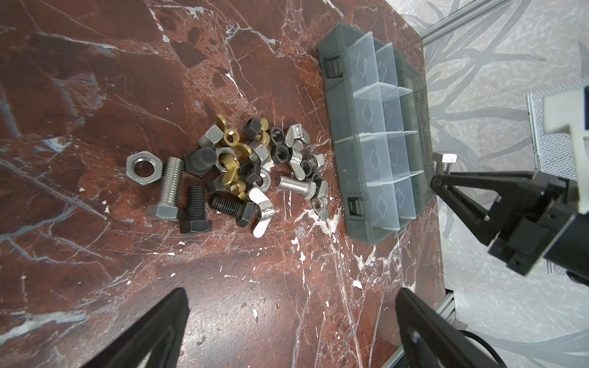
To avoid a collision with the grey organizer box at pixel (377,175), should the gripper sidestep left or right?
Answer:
Left
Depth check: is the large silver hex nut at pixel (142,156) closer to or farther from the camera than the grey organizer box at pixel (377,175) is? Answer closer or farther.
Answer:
Closer
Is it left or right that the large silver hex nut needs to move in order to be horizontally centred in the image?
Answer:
Right
